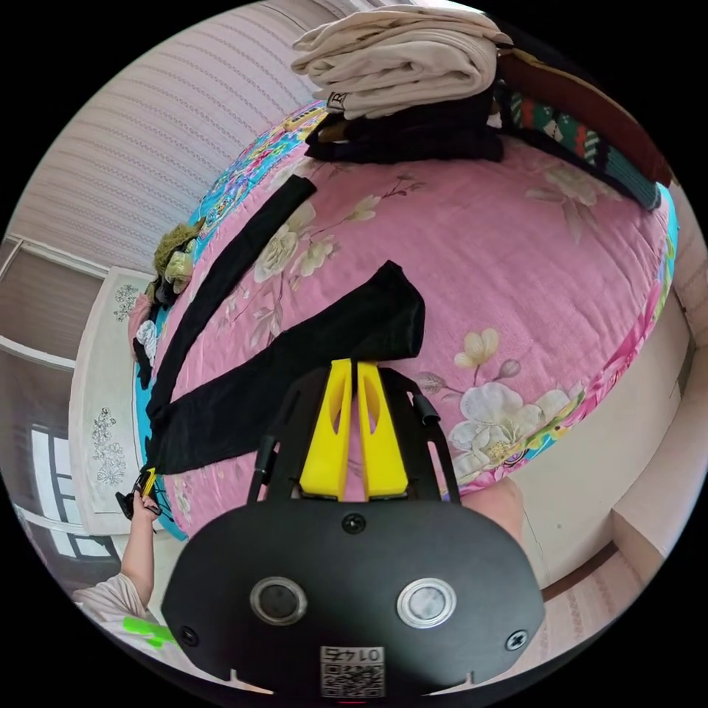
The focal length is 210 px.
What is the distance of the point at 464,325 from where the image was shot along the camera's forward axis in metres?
0.194

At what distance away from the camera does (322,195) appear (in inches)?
13.89

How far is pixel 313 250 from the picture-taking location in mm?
323

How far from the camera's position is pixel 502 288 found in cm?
17.7

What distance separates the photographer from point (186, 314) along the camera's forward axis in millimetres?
554

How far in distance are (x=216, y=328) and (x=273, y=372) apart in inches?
11.54

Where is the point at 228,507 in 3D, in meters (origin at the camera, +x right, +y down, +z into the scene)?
(-0.273, 0.324, 0.346)

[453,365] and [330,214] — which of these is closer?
[453,365]

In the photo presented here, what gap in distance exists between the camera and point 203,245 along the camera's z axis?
70.3cm

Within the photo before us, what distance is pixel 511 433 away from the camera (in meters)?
0.166

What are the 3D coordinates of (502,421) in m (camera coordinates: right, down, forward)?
(0.151, 0.060, 0.169)

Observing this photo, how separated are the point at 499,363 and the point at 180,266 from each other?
1040 mm

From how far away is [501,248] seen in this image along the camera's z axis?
0.180m

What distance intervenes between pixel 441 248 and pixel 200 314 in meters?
0.628

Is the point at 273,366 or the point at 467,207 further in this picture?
the point at 273,366

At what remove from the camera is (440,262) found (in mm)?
214

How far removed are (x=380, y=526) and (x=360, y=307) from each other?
0.775 ft

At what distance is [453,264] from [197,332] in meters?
0.654

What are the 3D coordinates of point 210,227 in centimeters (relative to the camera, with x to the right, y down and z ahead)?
(-65.9, -62.9, 72.1)

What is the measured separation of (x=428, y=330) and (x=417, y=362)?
3.6 centimetres

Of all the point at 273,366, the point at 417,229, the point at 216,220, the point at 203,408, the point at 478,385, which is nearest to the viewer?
the point at 478,385

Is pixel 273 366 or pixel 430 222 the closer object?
pixel 430 222

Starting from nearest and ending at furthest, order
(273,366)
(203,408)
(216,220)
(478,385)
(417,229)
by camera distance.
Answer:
1. (478,385)
2. (417,229)
3. (273,366)
4. (203,408)
5. (216,220)
